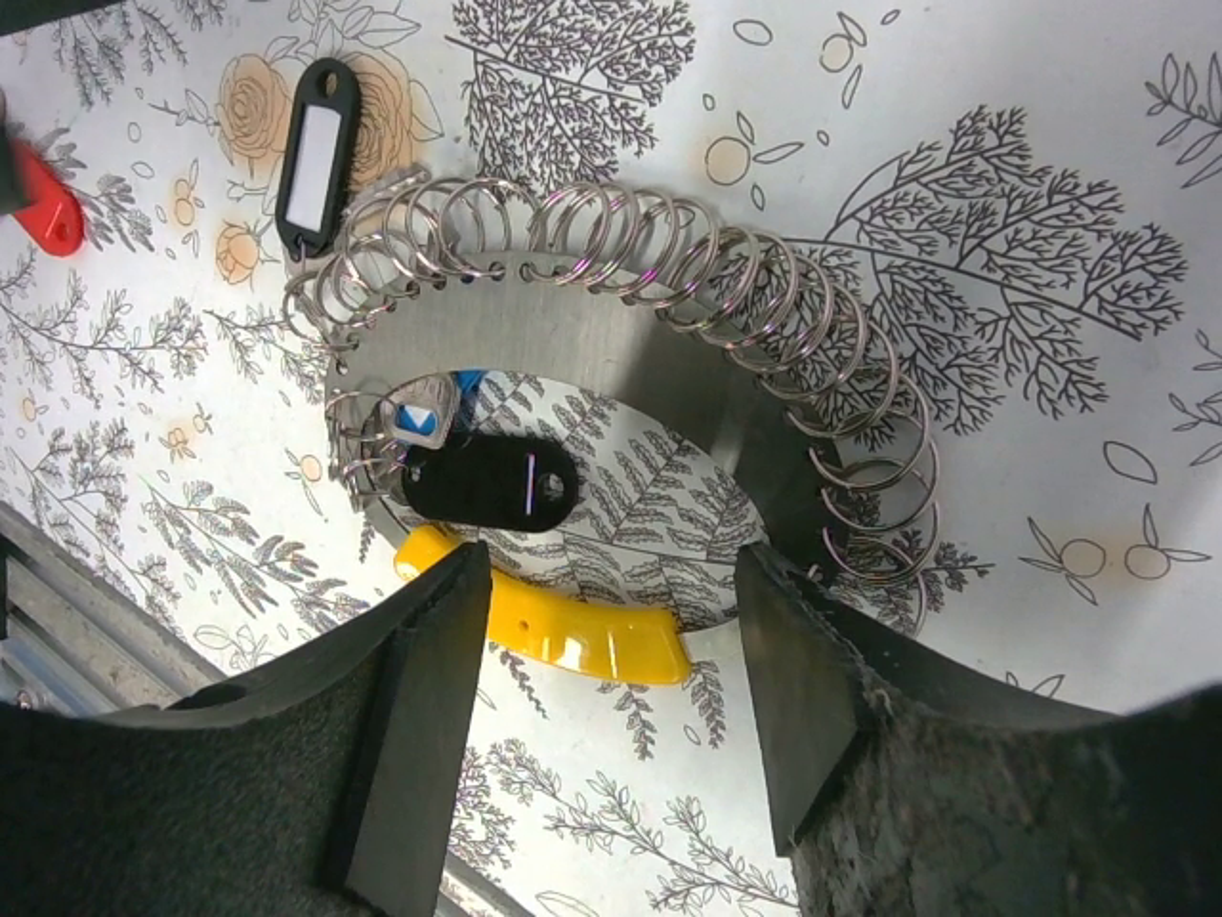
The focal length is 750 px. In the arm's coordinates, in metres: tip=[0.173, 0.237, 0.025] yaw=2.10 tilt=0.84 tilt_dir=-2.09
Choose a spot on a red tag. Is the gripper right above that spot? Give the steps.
Red tag: pixel (52, 220)
Where the gripper would land: (655, 539)
Gap right in the image ~ -0.224 m
Gap up in the image ~ 0.083 m
Image right, in the arm's axes = (cos(yaw), sin(yaw)) = (cos(2.10), sin(2.10)) = (-0.505, 0.863)
Image up, in the arm's axes = (-sin(yaw), cos(yaw)) = (-0.863, -0.505)
Move = gap right * image right + gap up * image up = -0.224 * (-0.505, 0.863) + 0.083 * (-0.863, -0.505) = (0.041, -0.235) m
New position = tip + move = (0.173, 0.237) + (0.041, -0.235) = (0.214, 0.002) m
Length of the move = sqrt(0.041**2 + (-0.235)**2) = 0.239 m
Lined up (within 0.02 m)? 0.239 >= 0.02, so no
